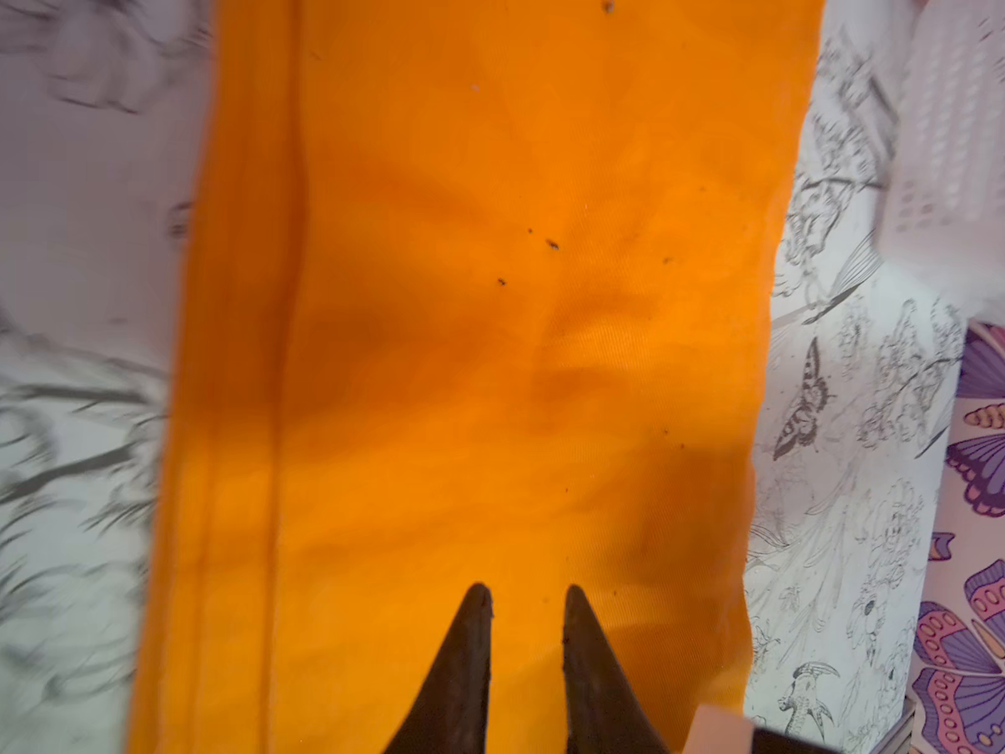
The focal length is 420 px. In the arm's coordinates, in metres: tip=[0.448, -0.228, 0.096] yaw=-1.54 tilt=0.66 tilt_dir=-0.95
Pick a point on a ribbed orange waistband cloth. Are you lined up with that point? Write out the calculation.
Ribbed orange waistband cloth: at (493, 195)
Spot straight below the gripper: (438, 511)
Error right in the image ≈ 0.022 m
Error up in the image ≈ 0.099 m
Image right, in the arm's axes = (cos(yaw), sin(yaw)) = (cos(-1.54), sin(-1.54)) = (0.031, -1.000)
Image up, in the arm's axes = (-sin(yaw), cos(yaw)) = (1.000, 0.031)
Move = error right × image right + error up × image up = 0.022 × (0.031, -1.000) + 0.099 × (1.000, 0.031) = (0.100, -0.019) m
Goal = tip + move = (0.448, -0.228) + (0.100, -0.019) = (0.548, -0.247) m
Length of the move = √(0.100² + (-0.019)²) = 0.102 m
Lined up (within 0.02 m)? 0.102 ≥ 0.02, so no
